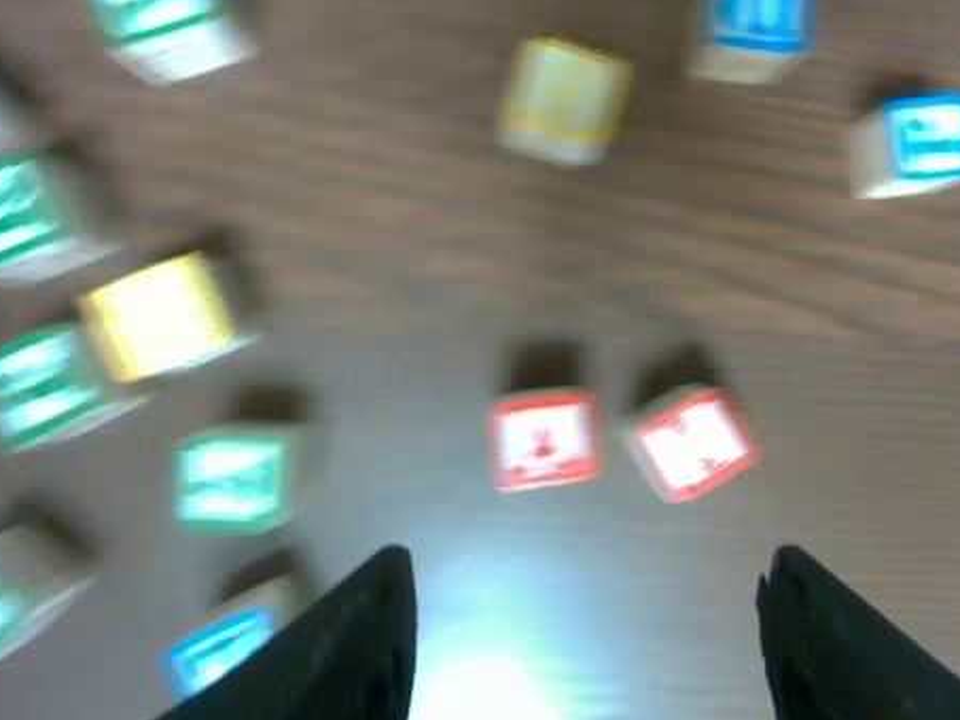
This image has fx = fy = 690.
If you covered the half of the photo that doesn't show the small cube at pixel 920,142, which half would stay visible, left or right?
=> Right.
Hit the small cube at pixel 920,142 sideways toward the farthest side edge of the frame. Which way is that, right or left?
=> Left.
